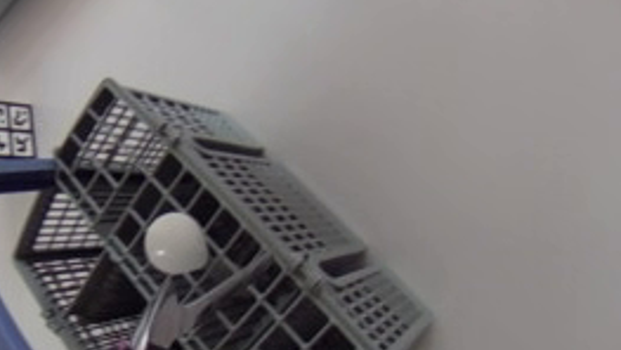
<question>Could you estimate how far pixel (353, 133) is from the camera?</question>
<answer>35.1 centimeters</answer>
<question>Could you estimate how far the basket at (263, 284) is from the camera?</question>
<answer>24.2 centimeters</answer>
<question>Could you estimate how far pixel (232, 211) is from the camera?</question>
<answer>24.8 centimeters</answer>
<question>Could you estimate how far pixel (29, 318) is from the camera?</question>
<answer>48.0 centimeters</answer>
